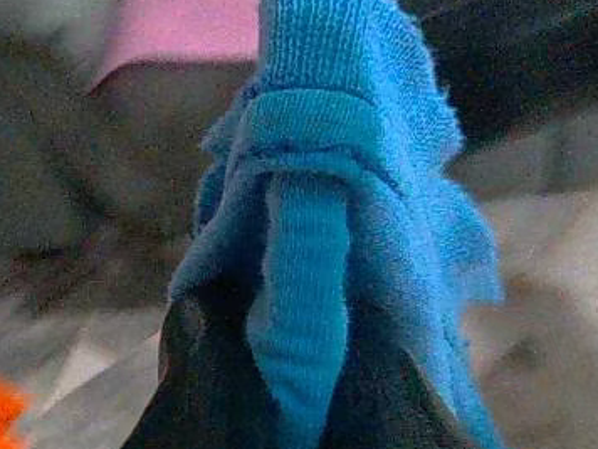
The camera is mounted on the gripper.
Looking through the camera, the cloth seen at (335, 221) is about 7 centimetres away.
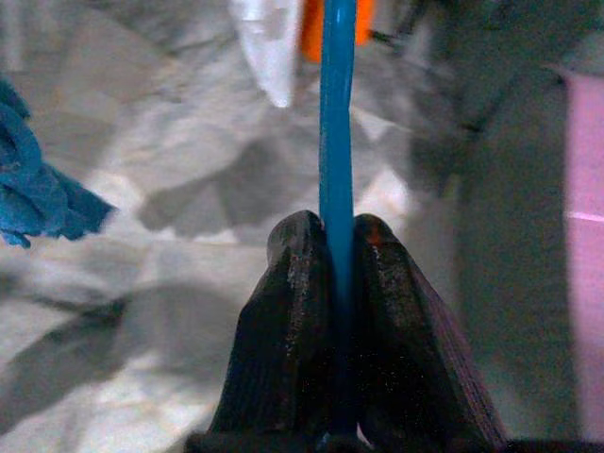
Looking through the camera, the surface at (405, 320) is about 6 centimetres away.
